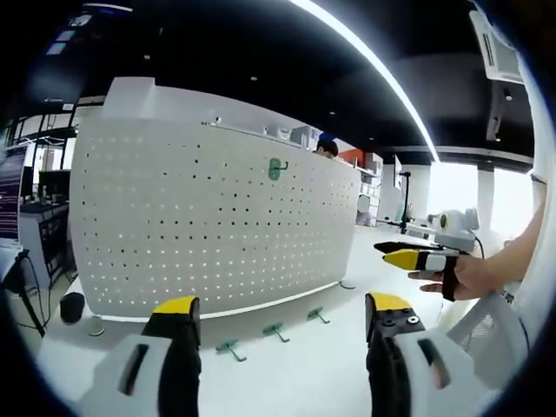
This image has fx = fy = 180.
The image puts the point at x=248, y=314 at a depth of 0.356 m.
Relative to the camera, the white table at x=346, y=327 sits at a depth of 0.331 m.
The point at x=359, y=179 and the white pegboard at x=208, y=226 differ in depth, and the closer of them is the white pegboard at x=208, y=226.
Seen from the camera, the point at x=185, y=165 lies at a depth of 0.264 m.
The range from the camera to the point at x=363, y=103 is 2.628 m.
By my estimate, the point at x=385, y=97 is 2.309 m from the camera.
